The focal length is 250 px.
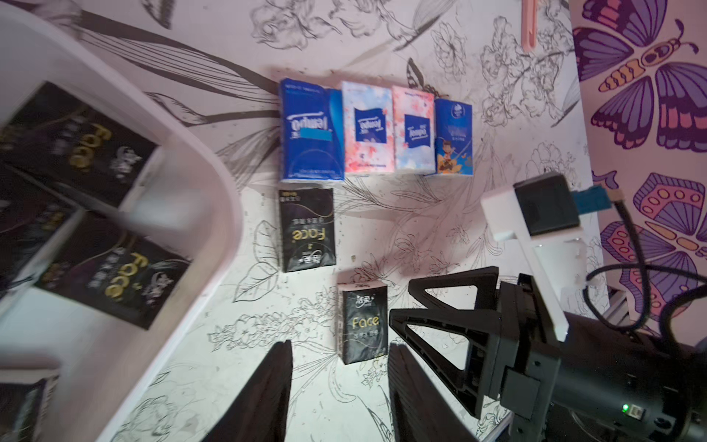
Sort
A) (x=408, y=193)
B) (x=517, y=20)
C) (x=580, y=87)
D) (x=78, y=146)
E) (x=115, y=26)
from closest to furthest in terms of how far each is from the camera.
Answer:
(x=78, y=146), (x=115, y=26), (x=408, y=193), (x=517, y=20), (x=580, y=87)

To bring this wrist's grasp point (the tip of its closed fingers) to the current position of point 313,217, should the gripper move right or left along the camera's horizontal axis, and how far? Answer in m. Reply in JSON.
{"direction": "left", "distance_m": 0.023}

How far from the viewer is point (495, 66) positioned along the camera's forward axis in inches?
12.74

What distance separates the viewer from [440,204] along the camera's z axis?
28.7 centimetres

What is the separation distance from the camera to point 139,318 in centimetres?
15.5

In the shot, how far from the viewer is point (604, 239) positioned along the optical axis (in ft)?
1.582

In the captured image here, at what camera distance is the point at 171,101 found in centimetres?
18.1

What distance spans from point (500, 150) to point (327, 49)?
25.4 cm

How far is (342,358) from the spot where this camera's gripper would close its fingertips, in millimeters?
147

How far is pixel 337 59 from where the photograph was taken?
23.3cm

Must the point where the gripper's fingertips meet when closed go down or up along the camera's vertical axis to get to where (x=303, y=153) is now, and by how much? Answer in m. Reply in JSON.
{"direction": "up", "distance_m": 0.096}

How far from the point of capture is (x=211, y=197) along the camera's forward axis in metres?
0.192

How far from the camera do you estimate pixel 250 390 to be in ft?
0.228

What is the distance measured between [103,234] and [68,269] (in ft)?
0.077

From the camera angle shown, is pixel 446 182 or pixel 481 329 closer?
pixel 481 329

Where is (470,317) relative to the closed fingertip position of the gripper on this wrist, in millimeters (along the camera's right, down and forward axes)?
(85, 12, 69)

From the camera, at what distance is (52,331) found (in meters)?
0.155

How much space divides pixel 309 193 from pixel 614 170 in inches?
22.55

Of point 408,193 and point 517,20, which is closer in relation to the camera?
point 408,193

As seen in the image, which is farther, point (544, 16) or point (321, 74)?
point (544, 16)

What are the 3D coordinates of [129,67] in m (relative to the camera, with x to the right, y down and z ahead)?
(-0.146, -0.096, 0.170)

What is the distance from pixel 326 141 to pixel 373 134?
0.151 ft

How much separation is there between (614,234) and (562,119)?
0.258 metres

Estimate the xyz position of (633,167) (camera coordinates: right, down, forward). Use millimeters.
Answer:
(502, -79, 425)

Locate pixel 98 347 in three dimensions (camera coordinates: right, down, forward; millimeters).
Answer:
(-161, 81, 164)

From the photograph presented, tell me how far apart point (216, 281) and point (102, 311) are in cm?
7.6

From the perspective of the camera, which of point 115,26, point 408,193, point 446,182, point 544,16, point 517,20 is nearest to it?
point 115,26
